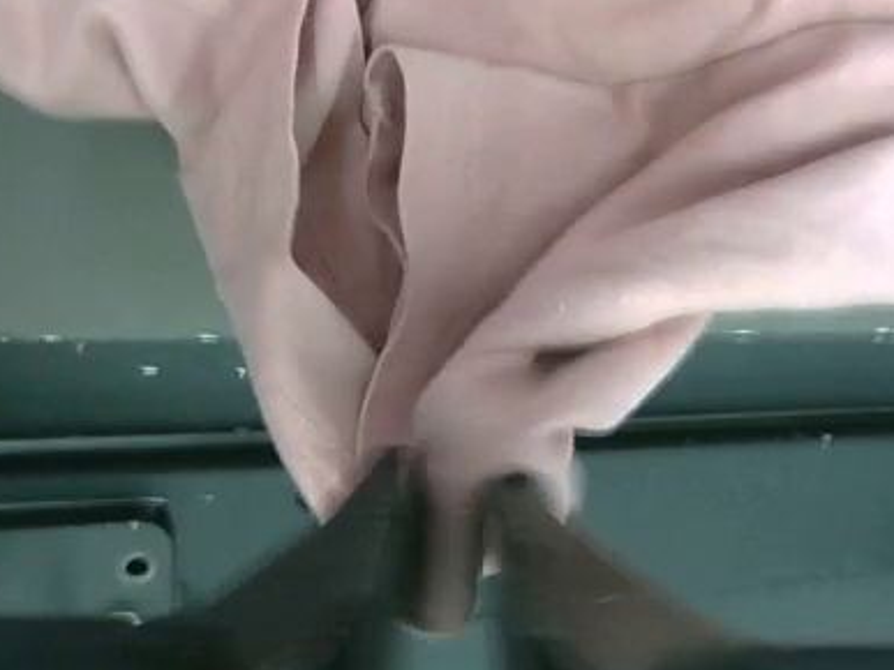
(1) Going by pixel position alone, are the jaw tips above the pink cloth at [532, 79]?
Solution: No.
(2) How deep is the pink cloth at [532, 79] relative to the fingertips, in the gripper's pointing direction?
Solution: 106mm ahead.
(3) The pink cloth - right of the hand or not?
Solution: Yes.
